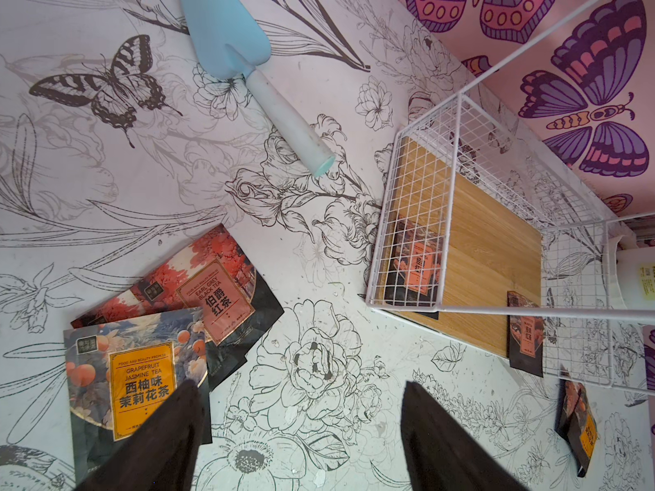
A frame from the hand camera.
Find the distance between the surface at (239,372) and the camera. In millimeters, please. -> 213 millimeters.
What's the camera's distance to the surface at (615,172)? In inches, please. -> 22.9 inches.
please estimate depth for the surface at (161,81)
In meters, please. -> 0.209 meters.
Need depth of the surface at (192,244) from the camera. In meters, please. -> 0.201 meters.
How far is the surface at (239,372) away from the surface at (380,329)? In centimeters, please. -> 14.5 centimeters.
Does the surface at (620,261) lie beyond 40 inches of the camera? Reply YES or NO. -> NO.
